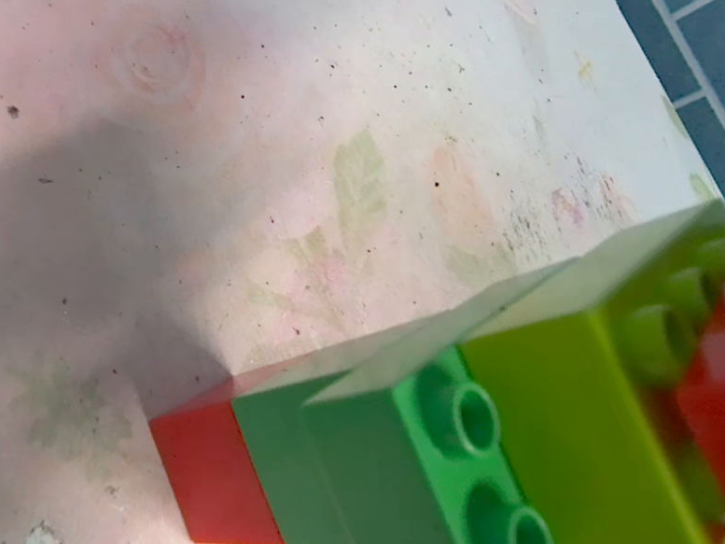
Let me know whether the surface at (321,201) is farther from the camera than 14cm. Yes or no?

Yes.

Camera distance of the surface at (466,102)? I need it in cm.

32.8

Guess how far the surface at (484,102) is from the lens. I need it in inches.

13.4

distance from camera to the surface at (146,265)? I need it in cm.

17.1

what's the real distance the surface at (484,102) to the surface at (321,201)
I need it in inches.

5.7

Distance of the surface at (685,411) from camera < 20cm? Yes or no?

Yes.

